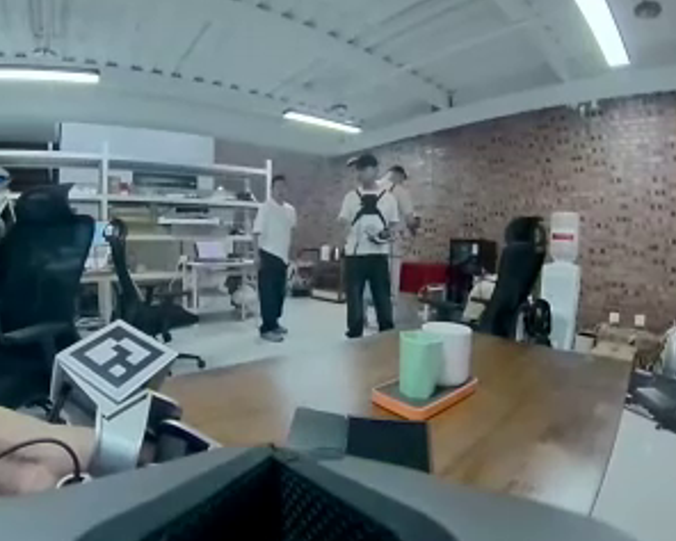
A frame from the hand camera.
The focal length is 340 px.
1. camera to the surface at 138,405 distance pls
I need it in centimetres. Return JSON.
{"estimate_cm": 19}
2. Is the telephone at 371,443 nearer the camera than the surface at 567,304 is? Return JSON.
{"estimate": true}
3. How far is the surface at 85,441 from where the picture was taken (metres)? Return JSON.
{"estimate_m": 0.17}
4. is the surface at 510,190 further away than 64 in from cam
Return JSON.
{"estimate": true}
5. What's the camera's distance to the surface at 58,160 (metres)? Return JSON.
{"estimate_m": 2.53}
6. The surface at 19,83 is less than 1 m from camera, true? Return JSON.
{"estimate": false}
